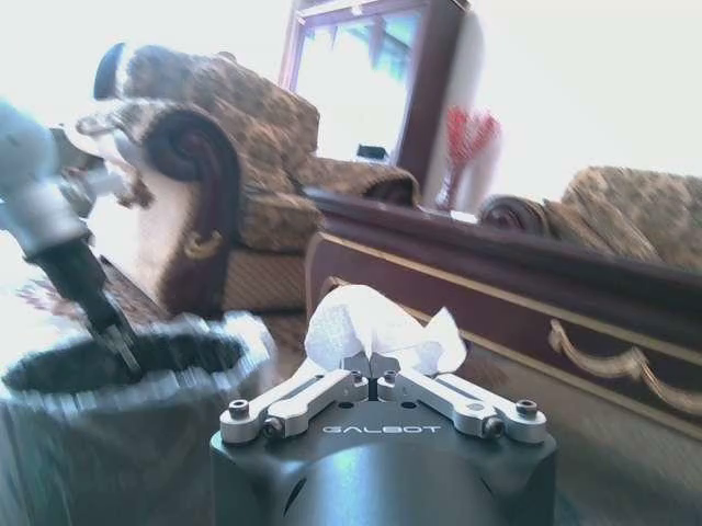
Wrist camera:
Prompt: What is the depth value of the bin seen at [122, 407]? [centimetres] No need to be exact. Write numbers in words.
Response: Twenty-nine centimetres.

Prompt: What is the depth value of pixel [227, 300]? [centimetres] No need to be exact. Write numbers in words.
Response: One hundred forty-five centimetres.

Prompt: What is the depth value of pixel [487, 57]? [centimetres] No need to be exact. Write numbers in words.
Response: Three hundred six centimetres.

